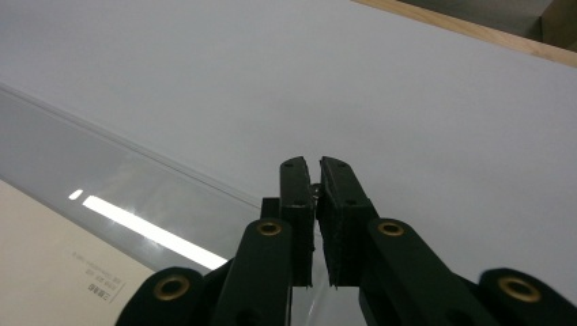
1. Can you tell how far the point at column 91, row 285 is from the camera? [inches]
5.2
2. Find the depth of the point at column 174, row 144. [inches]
7.0
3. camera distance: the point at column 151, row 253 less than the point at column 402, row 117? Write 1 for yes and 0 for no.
1
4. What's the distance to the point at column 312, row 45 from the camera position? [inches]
9.5
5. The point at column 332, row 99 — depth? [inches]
8.2
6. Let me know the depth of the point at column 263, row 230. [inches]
2.8
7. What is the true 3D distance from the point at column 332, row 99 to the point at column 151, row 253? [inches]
5.8
